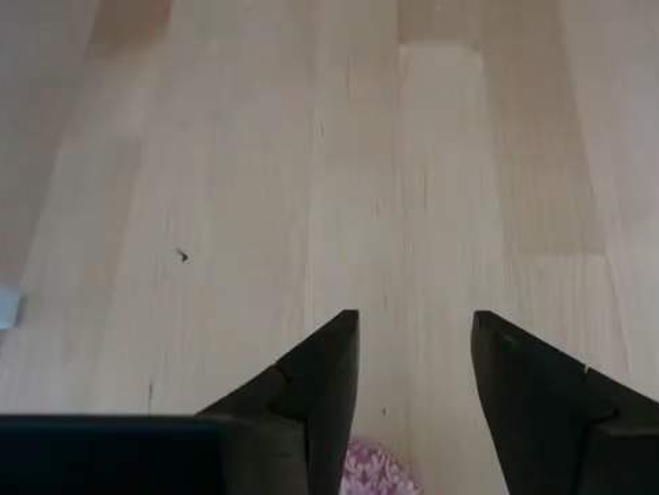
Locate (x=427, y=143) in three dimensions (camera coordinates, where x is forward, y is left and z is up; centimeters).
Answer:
(23.3, -5.3, 5.5)

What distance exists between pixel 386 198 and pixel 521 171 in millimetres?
71

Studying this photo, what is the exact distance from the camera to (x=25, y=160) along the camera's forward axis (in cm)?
26.1

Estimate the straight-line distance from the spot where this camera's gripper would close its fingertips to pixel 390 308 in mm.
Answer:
97

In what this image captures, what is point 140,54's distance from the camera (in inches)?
11.05

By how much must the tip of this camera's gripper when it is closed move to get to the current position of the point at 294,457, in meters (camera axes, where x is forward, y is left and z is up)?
(-0.054, 0.025, -0.005)

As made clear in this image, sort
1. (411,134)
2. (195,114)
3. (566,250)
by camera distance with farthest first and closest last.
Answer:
(195,114) > (411,134) > (566,250)

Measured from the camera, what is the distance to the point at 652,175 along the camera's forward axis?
210mm

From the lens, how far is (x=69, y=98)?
0.900 ft

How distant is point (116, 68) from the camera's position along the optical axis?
0.279 metres

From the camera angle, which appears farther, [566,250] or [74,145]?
[74,145]

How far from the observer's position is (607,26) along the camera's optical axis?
0.808ft

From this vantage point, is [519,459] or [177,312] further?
[177,312]

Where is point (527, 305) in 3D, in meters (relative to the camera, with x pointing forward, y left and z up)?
(0.195, -0.091, -0.027)

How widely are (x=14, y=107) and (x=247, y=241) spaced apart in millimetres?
170

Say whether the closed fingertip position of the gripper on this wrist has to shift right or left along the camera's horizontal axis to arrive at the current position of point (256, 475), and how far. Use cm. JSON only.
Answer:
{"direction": "left", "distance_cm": 2.8}

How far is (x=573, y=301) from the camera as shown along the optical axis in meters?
0.193

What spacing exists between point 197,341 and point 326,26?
0.196 metres

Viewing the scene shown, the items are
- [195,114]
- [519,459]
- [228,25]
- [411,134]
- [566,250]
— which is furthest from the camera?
[228,25]

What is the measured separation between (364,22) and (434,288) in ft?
0.558

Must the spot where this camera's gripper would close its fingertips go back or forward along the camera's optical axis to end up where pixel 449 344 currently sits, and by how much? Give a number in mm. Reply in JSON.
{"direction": "forward", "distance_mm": 86}

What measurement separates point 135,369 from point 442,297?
0.473 feet

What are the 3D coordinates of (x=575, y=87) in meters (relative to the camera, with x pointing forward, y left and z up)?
(0.234, -0.137, 0.089)

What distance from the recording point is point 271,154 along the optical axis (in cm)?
24.3

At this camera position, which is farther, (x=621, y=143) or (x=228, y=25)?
(x=228, y=25)

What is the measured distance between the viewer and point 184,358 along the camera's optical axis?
0.208 meters

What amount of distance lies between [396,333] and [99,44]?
0.828 feet
